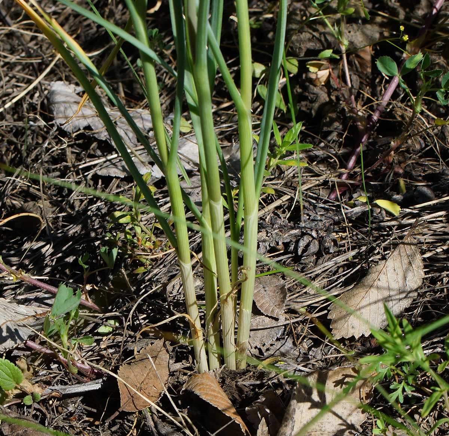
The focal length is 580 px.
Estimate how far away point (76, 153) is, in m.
0.337
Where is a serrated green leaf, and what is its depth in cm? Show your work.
Location: (65, 301)
Opposite edges: (51, 316), (78, 289)
Span in the image = √((78 − 51)² + (316 − 289)²) = 38 px
Actual span ≈ 1.5 cm
Depth = focal length × actual span / span in the image = 580 × 1.5 / 38 = 22.9 cm
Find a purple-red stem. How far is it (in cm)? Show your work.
Location: (64, 361)
Opposite edges: (25, 342), (101, 376)
Span in the image = √((101 − 25)² + (376 − 342)²) = 83 px
Actual span ≈ 3.6 cm
Depth = focal length × actual span / span in the image = 580 × 3.6 / 83 = 25.2 cm
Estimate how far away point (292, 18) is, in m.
0.335
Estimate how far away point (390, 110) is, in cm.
31.5
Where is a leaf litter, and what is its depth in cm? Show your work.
Location: (379, 292)
Opposite edges: (334, 337), (420, 254)
Span in the image = √((420 − 334)² + (337 − 254)²) = 120 px
Actual span ≈ 5.3 cm
Depth = focal length × actual span / span in the image = 580 × 5.3 / 120 = 25.6 cm
